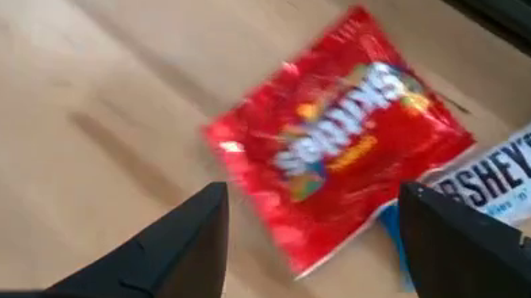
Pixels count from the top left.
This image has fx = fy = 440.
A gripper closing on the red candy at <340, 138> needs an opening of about 3.2 inches.
